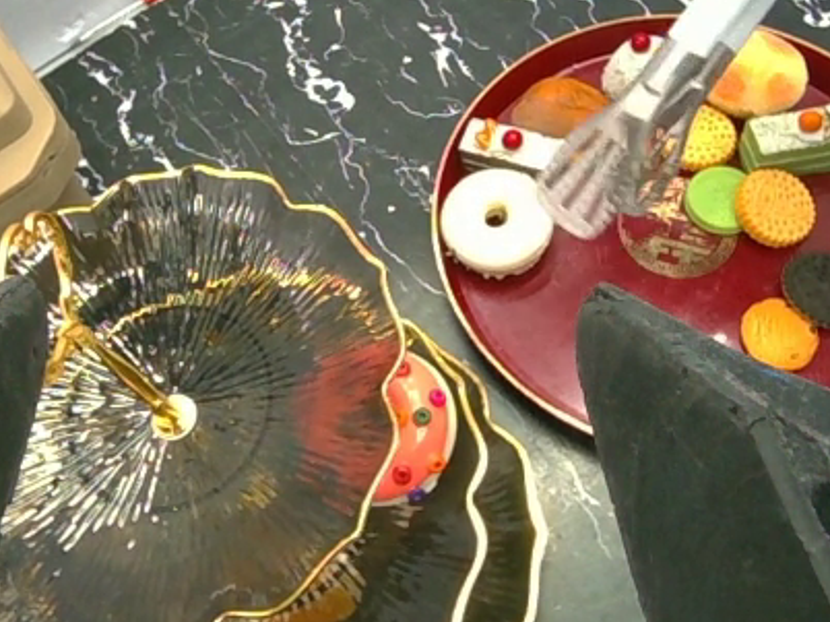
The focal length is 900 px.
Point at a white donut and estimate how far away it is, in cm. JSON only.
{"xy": [494, 211], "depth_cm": 56.3}
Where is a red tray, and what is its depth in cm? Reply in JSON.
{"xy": [707, 273], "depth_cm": 53.9}
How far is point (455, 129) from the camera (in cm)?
59.6
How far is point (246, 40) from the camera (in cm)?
70.9
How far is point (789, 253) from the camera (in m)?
0.53
